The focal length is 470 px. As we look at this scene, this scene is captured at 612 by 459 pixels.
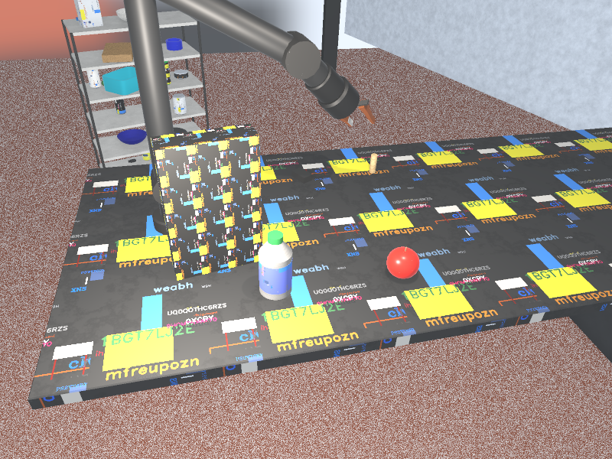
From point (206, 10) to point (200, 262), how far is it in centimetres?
47.6

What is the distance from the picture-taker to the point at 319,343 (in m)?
0.853

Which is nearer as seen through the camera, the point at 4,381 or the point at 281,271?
the point at 281,271

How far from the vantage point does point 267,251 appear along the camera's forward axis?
2.904 ft

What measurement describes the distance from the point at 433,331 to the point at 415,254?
6.59 inches

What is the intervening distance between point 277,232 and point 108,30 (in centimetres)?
208.9

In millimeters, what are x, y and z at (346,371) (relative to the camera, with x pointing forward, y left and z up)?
(1848, -157, -554)

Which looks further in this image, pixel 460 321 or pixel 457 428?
pixel 457 428

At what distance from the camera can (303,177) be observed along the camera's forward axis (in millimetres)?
1300

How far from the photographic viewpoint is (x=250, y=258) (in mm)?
1017

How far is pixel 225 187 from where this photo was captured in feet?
2.932

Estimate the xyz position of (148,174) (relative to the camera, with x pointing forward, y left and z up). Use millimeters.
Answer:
(1318, 440, 152)

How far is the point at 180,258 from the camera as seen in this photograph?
0.945m

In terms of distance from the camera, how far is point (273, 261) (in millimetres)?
881

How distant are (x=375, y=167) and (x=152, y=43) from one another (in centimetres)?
70.5

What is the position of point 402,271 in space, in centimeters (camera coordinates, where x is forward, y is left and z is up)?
(96.6, -19.6, -8.7)

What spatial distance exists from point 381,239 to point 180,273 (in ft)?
1.515

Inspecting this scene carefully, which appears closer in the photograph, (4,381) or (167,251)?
(167,251)

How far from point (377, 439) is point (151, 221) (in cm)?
108.0

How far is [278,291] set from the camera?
92.4cm

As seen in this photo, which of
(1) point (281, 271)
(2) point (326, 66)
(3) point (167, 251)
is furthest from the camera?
(3) point (167, 251)

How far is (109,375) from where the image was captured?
0.782 meters

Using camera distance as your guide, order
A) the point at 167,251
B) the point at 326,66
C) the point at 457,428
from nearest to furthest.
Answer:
1. the point at 326,66
2. the point at 167,251
3. the point at 457,428
